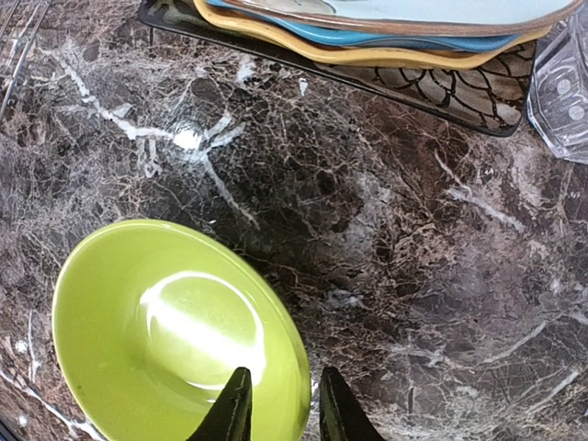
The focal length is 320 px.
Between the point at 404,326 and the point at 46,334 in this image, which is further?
the point at 46,334

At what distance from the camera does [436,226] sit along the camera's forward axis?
13.2cm

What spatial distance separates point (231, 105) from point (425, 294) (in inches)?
5.07

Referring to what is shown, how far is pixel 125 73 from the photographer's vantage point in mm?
155

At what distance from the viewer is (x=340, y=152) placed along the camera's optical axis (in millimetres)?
138

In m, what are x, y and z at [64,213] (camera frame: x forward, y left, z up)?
(0.164, 0.138, 0.005)

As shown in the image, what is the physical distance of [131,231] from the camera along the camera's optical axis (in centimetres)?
10.1

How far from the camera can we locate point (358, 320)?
0.138m

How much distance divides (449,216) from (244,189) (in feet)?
0.315

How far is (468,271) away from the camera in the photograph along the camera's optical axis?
0.426ft

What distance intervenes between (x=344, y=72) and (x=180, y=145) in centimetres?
8.7

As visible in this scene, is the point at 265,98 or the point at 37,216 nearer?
the point at 265,98

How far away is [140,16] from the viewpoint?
0.122 m

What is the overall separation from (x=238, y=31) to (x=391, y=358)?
16.2 cm

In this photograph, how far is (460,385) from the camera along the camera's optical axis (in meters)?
0.130

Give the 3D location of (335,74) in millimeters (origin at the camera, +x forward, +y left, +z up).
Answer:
(112, -19, 57)

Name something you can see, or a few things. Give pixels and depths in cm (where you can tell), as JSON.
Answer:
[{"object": "lime bowl", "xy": [170, 327], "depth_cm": 14.0}, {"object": "glass", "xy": [566, 93]}]

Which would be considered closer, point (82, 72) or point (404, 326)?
point (404, 326)
